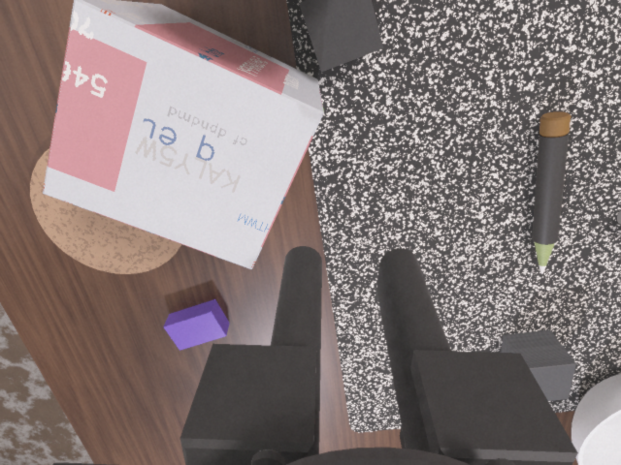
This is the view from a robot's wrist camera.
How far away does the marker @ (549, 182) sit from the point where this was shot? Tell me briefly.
Its depth is about 9.2 in.
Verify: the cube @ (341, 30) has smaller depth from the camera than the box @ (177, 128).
No.
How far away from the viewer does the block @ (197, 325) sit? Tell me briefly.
Looks like 11.1 in.
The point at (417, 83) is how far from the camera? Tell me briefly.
Roughly 8.7 in.
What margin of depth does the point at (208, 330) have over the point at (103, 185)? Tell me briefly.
Around 5.1 in deeper.
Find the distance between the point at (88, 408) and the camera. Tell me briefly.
13.4 in from the camera.
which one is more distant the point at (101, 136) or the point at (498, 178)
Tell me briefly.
The point at (498, 178) is deeper.
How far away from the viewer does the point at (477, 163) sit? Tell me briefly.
Roughly 9.6 in.
